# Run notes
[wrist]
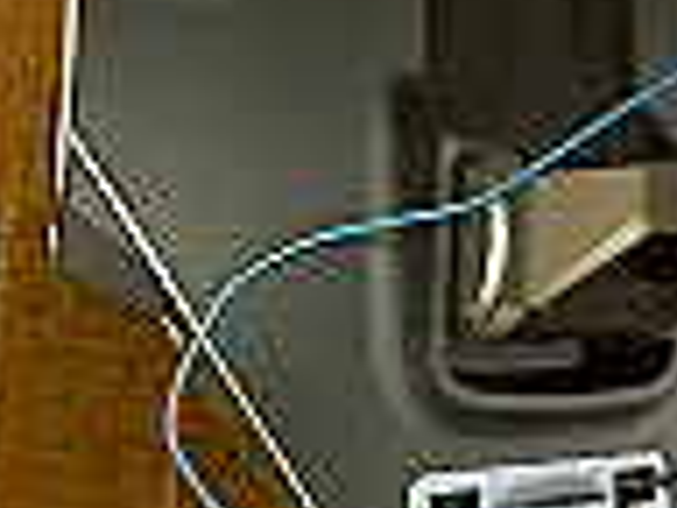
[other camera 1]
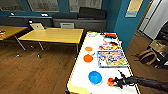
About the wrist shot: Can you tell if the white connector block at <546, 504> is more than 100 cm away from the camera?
No.
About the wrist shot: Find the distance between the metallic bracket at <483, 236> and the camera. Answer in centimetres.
I'd say 36.6 cm.
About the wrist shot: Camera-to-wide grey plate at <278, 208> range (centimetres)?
Approximately 41.5 cm.
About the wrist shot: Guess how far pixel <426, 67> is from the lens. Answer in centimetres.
About 45.0 cm from the camera.
